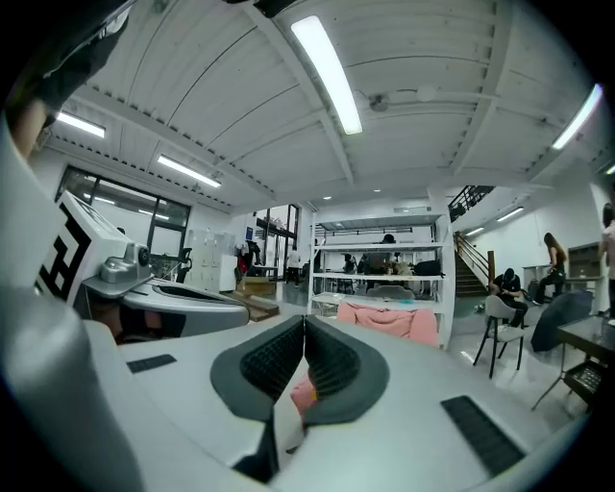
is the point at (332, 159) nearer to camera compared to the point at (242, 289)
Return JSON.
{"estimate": true}
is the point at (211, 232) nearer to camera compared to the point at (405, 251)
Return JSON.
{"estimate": false}
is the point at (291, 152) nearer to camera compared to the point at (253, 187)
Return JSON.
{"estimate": true}
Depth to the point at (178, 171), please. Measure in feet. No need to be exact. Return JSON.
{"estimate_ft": 8}
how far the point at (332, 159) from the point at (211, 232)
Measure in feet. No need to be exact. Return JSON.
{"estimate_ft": 12}
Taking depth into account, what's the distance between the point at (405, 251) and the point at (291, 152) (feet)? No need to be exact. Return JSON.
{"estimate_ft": 8}
